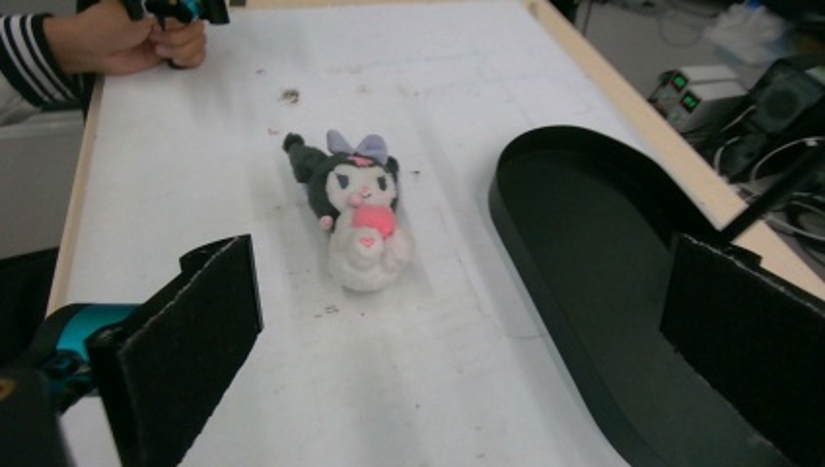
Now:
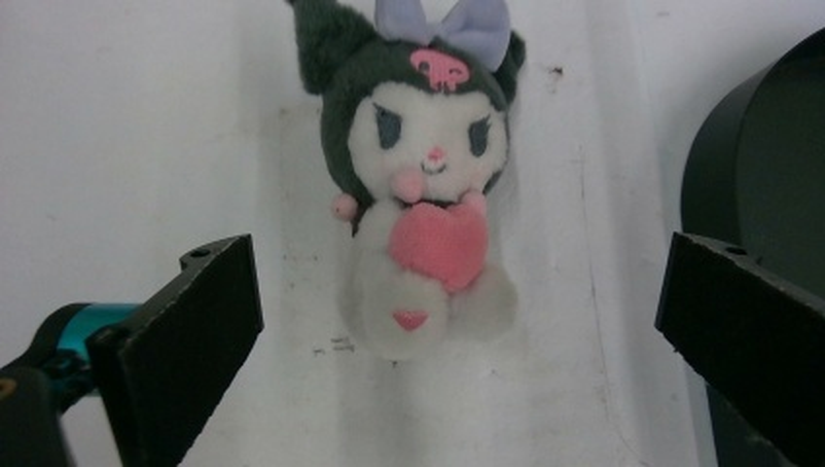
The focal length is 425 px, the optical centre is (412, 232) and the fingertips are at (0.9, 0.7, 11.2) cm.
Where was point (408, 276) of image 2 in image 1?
[363, 227]
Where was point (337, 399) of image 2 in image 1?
[333, 338]
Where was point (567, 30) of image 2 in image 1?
[417, 156]
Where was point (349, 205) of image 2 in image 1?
[328, 218]
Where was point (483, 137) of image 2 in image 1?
[384, 183]
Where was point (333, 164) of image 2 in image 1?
[318, 204]
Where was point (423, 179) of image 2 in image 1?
[361, 199]
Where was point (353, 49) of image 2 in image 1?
[319, 161]
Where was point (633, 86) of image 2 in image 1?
[454, 173]
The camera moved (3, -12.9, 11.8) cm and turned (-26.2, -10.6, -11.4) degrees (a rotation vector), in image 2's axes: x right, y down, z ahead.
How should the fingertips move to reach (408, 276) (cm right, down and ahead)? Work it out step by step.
In image 1: (363, 227)
Lens distortion: small
Corrected for the turn = (363, 227) rotated by (26.2, 10.6, 11.4) degrees = (465, 15)
Parallax in y = 15 - 276 = -261 px
Pixels from centre = 15 - 232 = -217 px
Depth = (focal length * move down - pixels from centre * move ahead) / parallax = (425 * (-12.9) - (-217) * 11.8) / (-261) = (-5482.5 - (-2560.6)) / (-261) = -2921.9 / (-261) = 11.2 cm
Right of the camera = (x - centre x) * depth / focal length = (408 - 412) * 11.2 / 425 = -0.1 cm
Down from the camera = (y - centre y) * depth / focal length = (276 - 232) * 11.2 / 425 = 1.2 cm
Offset = (right, down, depth) - fingertips = (-0.1, 1.2, 11.2) - (0.9, 0.7, 11.2) = (-1.0, 0.5, 0.0) cm
If I closed now, would that point be between the fingertips? yes
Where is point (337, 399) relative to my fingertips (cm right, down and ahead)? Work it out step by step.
In image 1: (333, 338)
Lens distortion: small
Corrected for the turn = (333, 338) rotated by (26.2, 10.6, 11.4) degrees = (414, 131)
Parallax in y = 131 - 399 = -268 px
Pixels from centre = 131 - 232 = -101 px
Depth = (focal length * move down - pixels from centre * move ahead) / parallax = (425 * (-12.9) - (-101) * 11.8) / (-268) = (-5482.5 - (-1191.8)) / (-268) = -4290.7 / (-268) = 16.0 cm
Right of the camera = (x - centre x) * depth / focal length = (337 - 412) * 16.0 / 425 = -2.8 cm
Down from the camera = (y - centre y) * depth / focal length = (399 - 232) * 16.0 / 425 = 6.3 cm
Offset = (right, down, depth) - fingertips = (-2.8, 6.3, 16.0) - (0.9, 0.7, 11.2) = (-3.7, 5.6, 4.8) cm
If I closed now, would that point be between the fingertips? no
